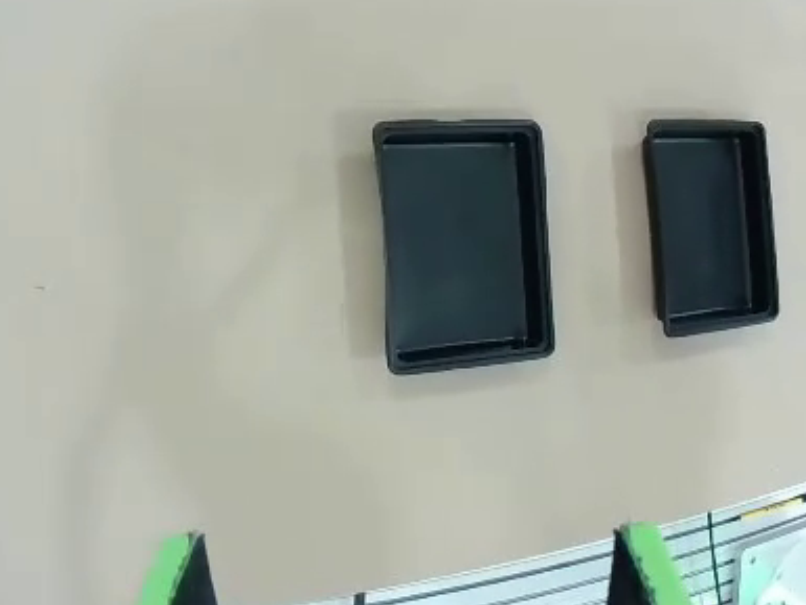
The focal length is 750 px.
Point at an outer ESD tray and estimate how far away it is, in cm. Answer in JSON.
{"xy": [465, 243], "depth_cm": 60.3}
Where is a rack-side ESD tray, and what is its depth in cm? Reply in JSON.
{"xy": [708, 227], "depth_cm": 66.9}
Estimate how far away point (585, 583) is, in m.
0.818
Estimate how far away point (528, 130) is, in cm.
58.2
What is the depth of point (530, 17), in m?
0.606
